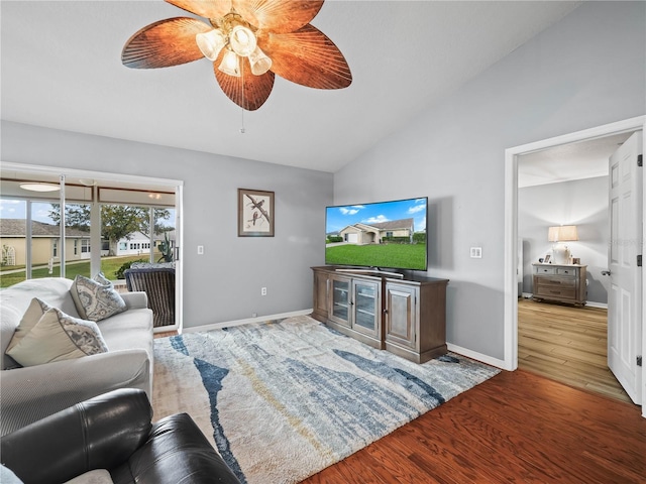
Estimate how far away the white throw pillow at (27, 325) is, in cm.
142.4
